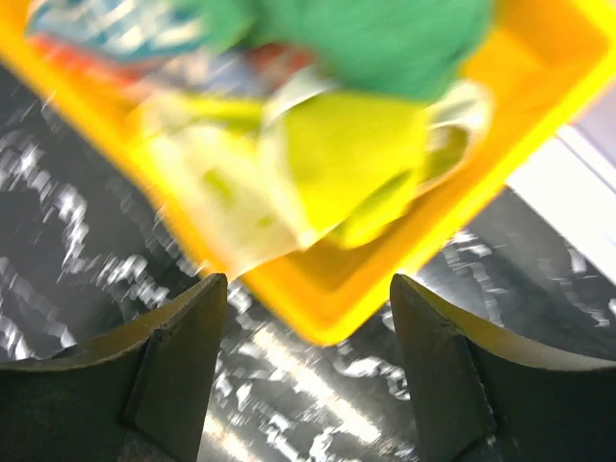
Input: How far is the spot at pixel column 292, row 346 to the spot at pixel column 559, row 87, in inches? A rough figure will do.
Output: My estimate is 10 in.
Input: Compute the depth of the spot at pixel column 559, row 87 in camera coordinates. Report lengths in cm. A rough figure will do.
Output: 21 cm from the camera.
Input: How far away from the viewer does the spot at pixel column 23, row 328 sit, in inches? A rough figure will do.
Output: Close to 13 in.
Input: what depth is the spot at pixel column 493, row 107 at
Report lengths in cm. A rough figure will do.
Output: Its depth is about 25 cm.
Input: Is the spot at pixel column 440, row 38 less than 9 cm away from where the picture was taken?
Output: No.
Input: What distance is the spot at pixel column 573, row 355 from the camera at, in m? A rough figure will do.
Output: I'd estimate 0.07 m.
